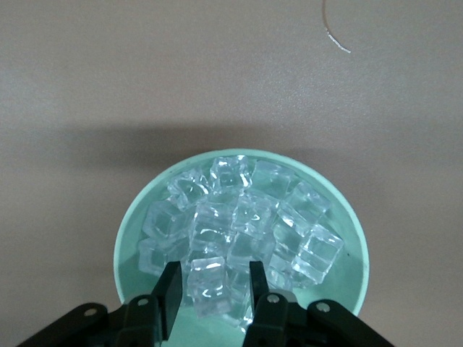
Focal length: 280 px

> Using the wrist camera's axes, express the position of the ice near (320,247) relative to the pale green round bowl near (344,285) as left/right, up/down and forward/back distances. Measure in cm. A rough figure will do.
1 centimetre left, 2 centimetres up, 1 centimetre forward.
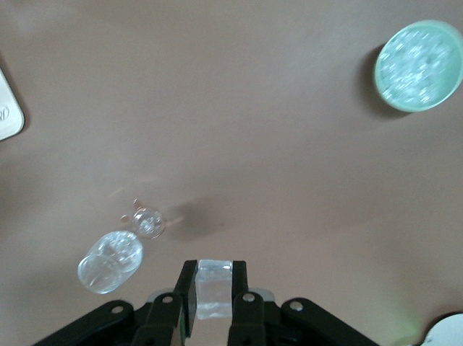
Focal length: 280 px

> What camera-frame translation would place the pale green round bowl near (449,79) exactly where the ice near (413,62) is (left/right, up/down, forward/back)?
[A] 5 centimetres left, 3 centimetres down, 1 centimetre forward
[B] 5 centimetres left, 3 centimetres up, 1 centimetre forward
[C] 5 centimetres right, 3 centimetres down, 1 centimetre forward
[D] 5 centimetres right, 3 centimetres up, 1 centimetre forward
B
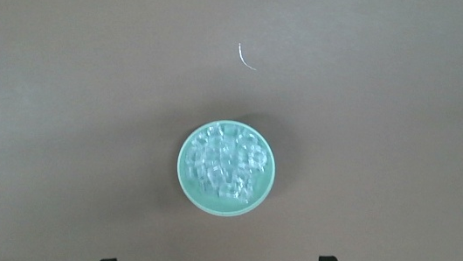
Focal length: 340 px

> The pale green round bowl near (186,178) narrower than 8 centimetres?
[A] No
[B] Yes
A
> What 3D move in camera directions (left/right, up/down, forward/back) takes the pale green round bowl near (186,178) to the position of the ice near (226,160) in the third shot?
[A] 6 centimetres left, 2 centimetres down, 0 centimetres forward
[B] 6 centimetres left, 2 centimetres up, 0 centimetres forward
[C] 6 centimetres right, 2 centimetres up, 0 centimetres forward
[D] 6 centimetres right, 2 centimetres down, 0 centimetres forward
C
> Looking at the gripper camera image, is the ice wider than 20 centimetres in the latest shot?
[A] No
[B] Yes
A
